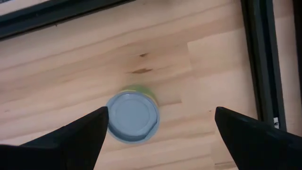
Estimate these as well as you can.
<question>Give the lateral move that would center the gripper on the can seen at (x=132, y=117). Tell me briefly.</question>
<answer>Looks like 3.1 centimeters to the left.</answer>
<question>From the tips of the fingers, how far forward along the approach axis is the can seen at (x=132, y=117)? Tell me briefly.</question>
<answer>6.4 centimeters ahead.</answer>
